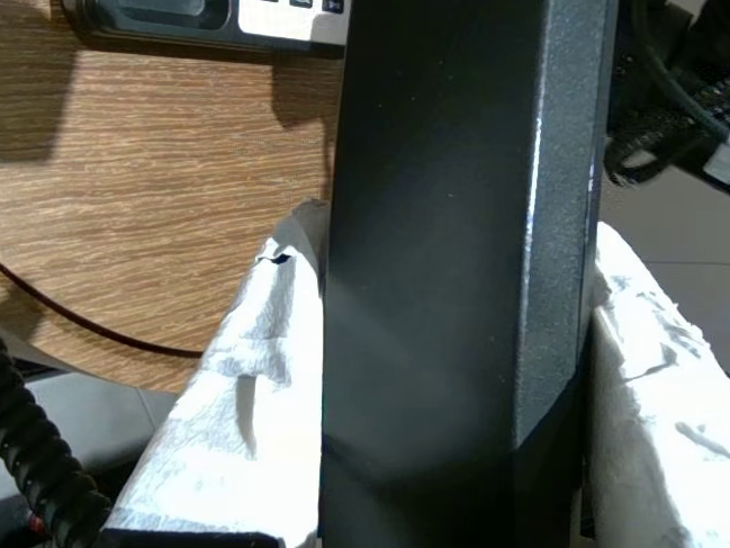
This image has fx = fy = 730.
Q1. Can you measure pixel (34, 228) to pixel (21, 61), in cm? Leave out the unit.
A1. 6.8

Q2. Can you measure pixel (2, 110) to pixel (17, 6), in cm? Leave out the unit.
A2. 4.1

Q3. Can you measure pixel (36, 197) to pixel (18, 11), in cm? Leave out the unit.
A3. 7.4

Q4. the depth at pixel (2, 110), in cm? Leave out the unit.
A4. 29.0

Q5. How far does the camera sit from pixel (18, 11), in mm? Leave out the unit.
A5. 285

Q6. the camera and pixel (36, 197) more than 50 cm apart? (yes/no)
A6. no

